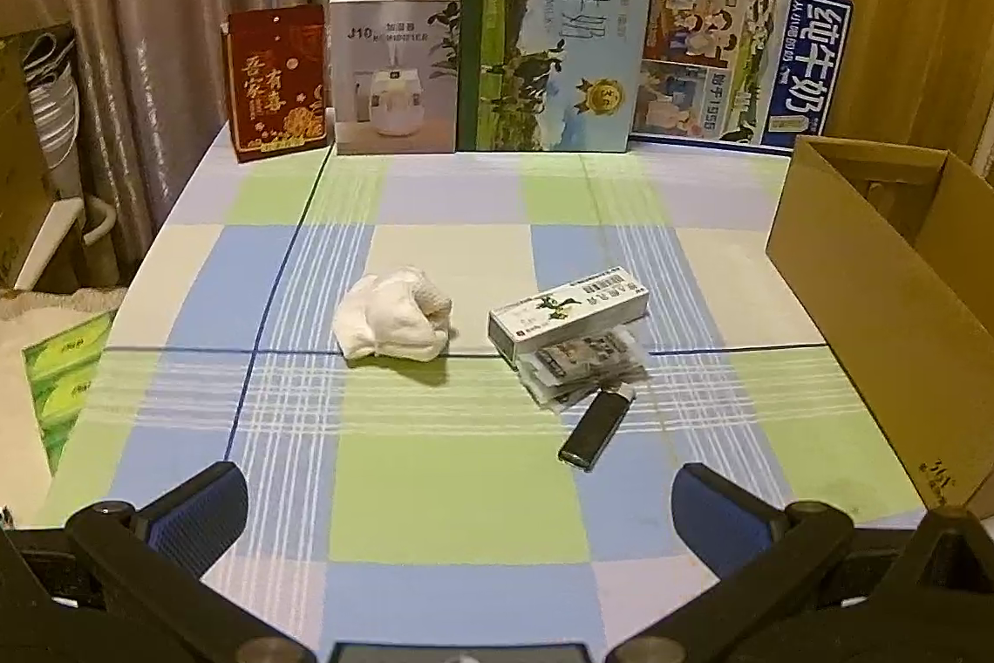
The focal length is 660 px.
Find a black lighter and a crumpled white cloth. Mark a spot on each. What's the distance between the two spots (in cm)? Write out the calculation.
Black lighter: pixel (596, 427), depth ≈ 41.8 cm
Crumpled white cloth: pixel (393, 326), depth ≈ 43.5 cm
Gap across the image ≈ 14.9 cm
Depth gap = 43.5 - 41.8 = 1.7 cm
Straight-line distance = sqrt(gap across the image^2 + depth gap^2) = sqrt(14.9^2 + 1.7^2) = 15.0 cm
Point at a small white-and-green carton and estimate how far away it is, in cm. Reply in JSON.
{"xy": [570, 316], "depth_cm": 47.2}
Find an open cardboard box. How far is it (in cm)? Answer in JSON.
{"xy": [941, 316], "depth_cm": 34.6}
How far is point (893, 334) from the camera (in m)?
0.400
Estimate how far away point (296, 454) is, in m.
0.399
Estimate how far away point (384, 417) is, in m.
0.428
